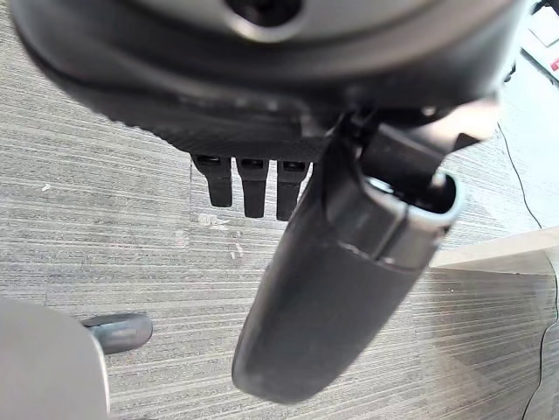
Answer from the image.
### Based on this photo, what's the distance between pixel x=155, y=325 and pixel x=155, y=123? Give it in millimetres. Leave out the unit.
630

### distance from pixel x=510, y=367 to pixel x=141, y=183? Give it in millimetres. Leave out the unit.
1478

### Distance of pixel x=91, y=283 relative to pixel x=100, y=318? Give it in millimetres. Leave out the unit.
76

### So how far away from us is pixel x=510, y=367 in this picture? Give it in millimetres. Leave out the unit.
1053

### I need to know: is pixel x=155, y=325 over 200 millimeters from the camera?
Yes

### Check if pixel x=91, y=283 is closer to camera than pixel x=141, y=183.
Yes

